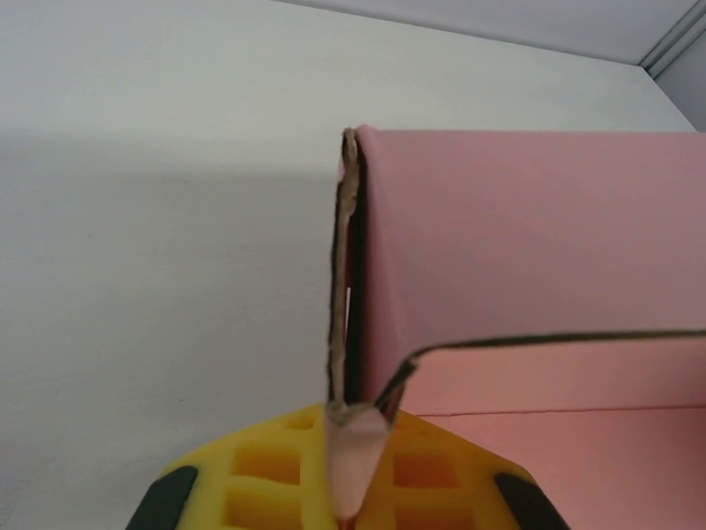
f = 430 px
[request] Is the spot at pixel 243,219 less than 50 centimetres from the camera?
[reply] Yep.
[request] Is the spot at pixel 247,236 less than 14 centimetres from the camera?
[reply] Nope.
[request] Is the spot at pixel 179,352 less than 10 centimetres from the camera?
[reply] Nope.
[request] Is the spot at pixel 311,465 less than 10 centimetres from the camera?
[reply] Yep.
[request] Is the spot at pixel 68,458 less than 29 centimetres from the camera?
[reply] Yep.
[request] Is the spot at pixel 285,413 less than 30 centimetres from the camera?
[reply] Yep.
